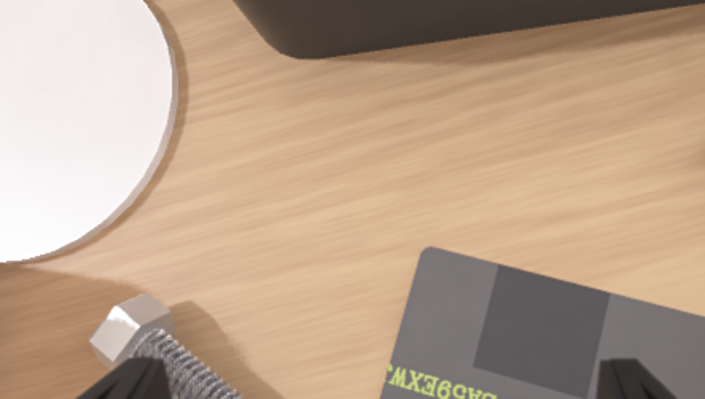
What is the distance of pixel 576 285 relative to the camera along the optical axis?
178 millimetres

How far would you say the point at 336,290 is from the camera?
0.638ft

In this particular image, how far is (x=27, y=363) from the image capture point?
211 millimetres

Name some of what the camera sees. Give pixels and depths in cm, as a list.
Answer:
- coaster [27, 113]: 22.6 cm
- card [532, 377]: 17.6 cm

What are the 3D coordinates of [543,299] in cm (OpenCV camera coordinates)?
(5.0, 2.6, 18.0)

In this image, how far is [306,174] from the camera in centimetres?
20.4

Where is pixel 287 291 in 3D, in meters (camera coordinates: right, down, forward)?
(-0.018, 0.026, 0.198)

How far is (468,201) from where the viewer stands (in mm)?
191

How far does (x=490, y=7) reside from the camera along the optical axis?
0.185 metres

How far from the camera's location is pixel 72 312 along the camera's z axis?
0.694ft

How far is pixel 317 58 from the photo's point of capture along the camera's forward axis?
0.211 meters
